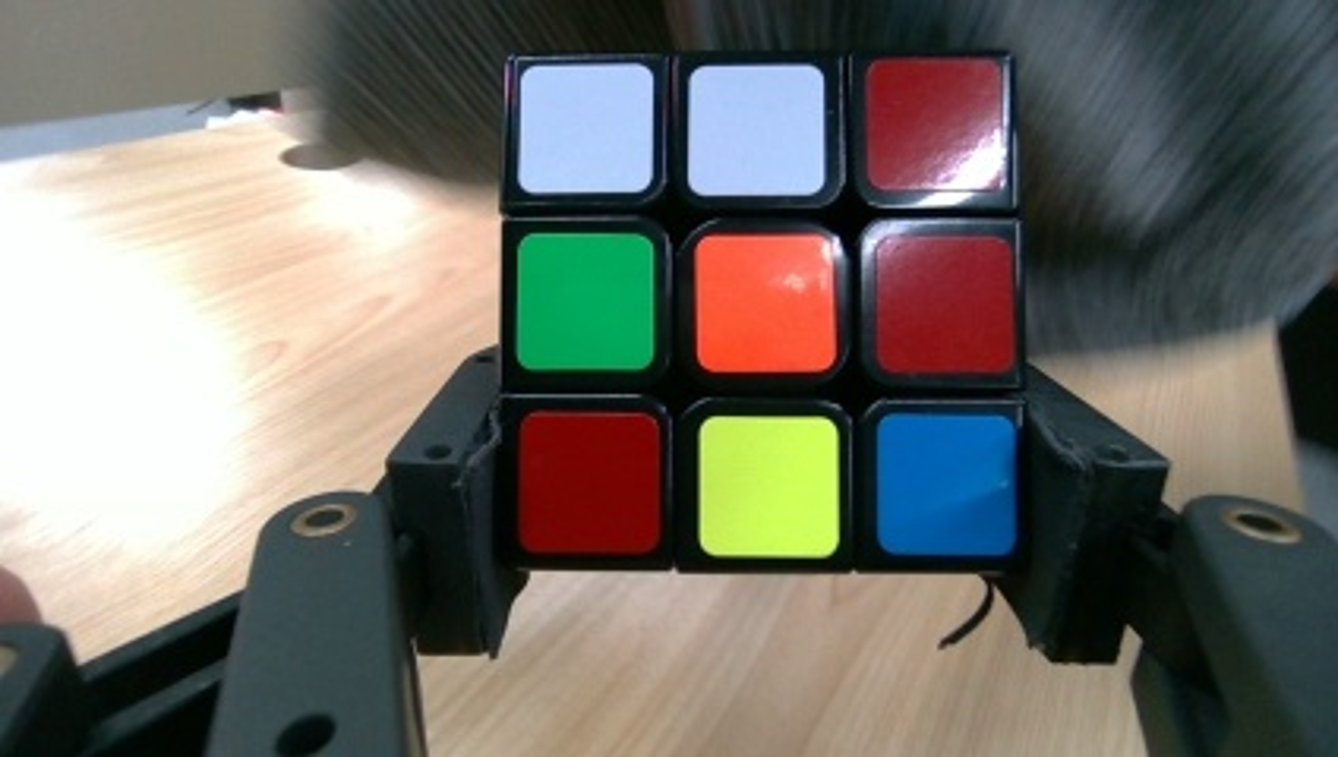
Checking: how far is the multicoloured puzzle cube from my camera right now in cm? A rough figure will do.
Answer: It's roughly 8 centimeters from the lens.
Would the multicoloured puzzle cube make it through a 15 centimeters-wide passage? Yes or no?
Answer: Yes.
